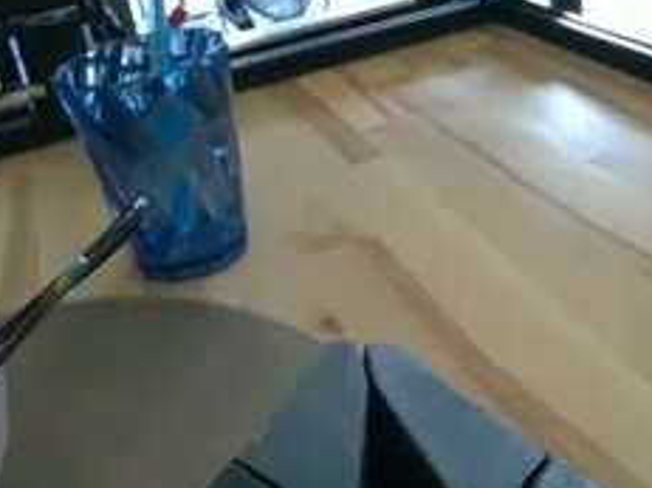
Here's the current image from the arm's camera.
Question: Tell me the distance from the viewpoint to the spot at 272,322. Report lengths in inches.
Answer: 16.8 in

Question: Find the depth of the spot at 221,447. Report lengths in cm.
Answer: 35.7 cm

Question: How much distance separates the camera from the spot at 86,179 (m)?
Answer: 0.628 m

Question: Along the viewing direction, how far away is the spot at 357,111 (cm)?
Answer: 65.1 cm

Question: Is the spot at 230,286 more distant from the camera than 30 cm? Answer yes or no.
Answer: yes

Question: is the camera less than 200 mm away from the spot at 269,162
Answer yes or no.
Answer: no

